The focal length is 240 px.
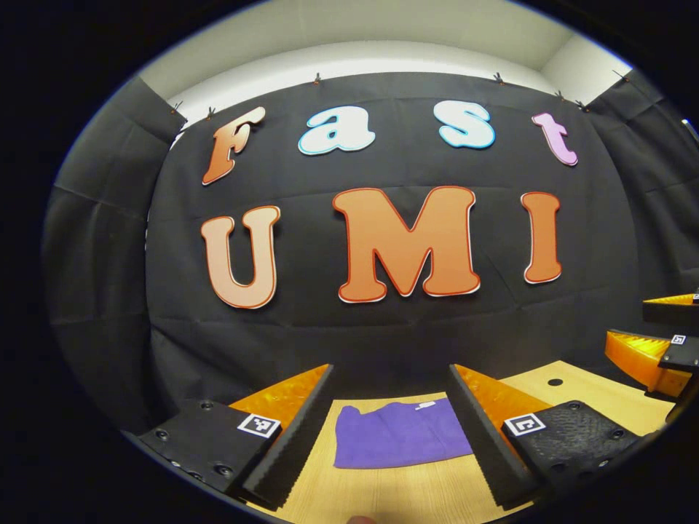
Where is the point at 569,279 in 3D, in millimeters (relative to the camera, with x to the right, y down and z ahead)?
(716, 62, 511)

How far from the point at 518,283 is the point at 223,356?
1.031 m

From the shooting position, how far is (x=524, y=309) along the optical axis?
1.789 ft

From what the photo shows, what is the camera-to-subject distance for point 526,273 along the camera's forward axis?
0.536 meters

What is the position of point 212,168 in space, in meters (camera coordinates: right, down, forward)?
(-0.553, -0.408, 0.727)

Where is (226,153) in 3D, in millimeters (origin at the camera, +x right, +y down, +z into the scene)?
(-500, -473, 723)

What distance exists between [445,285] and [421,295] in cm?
7.6

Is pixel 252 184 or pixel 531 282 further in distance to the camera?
pixel 252 184

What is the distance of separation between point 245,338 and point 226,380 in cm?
27.6

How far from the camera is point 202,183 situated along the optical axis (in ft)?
2.381

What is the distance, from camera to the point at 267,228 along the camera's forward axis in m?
0.671

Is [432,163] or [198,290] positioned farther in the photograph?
[198,290]

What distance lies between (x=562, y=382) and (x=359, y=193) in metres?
0.954

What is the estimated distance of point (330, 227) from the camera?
648 mm

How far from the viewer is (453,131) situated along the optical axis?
1.887 feet

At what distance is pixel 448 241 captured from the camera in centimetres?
58.0

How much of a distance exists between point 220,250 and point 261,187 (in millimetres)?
271

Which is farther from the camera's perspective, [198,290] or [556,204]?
[198,290]

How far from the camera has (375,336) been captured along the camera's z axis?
64.1 cm

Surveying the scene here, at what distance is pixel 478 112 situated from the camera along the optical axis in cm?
55.9

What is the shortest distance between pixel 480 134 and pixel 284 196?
2.193 feet
